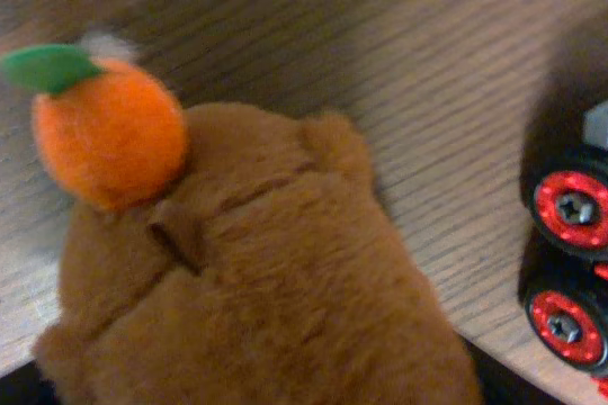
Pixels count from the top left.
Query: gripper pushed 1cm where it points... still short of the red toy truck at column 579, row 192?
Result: yes
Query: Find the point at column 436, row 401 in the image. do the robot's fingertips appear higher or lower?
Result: higher
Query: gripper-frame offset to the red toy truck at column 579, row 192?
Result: right by 8.7cm, up by 3.1cm and forward by 2.2cm
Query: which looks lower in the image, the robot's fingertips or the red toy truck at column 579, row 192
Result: the robot's fingertips
